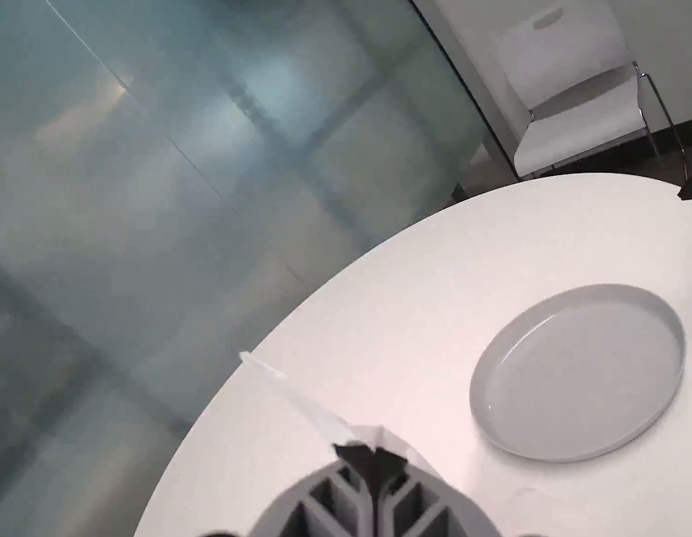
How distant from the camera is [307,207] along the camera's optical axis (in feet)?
4.160

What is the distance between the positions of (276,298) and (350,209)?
0.387 metres

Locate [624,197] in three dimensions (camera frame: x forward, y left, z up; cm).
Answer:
(51.2, -32.8, 9.0)

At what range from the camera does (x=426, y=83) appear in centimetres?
181.3

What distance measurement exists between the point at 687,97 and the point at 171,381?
2077mm

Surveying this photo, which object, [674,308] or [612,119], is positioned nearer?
[674,308]

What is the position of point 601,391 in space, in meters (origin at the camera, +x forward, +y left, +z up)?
(0.330, -0.202, -0.093)

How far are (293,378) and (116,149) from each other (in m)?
0.639

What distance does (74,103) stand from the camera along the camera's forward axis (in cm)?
92.9

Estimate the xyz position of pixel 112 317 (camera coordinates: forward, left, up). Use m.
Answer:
(0.892, 0.466, -0.089)

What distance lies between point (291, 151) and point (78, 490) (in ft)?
3.129

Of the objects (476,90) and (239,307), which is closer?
(239,307)

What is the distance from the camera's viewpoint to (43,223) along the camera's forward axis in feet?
2.779

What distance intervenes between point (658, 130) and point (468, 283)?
175.1 centimetres

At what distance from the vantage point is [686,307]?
33.9cm

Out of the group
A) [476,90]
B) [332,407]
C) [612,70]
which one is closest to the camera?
[332,407]

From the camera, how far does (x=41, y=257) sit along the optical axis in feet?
2.733

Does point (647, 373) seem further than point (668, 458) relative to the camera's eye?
Yes

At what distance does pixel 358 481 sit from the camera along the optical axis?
0.104 meters

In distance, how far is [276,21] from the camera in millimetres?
1349

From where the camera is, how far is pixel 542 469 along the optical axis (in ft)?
1.020

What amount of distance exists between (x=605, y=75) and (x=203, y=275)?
1.691 m

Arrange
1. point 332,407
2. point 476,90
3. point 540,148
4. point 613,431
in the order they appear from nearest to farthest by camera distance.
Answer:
point 613,431 < point 332,407 < point 540,148 < point 476,90
